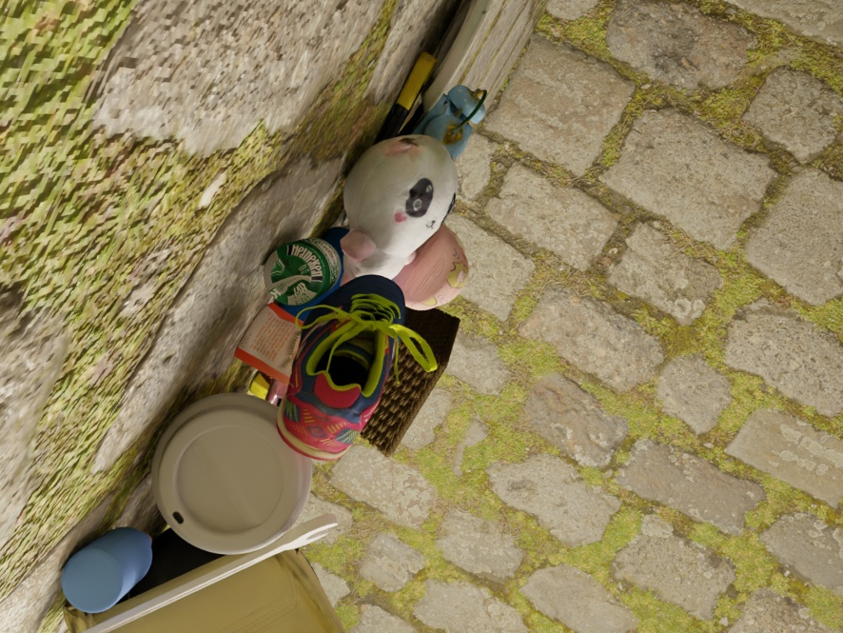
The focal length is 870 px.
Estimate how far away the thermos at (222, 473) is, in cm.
79.9
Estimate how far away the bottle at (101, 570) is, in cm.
70.8
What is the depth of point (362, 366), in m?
0.697
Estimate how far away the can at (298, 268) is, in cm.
75.4
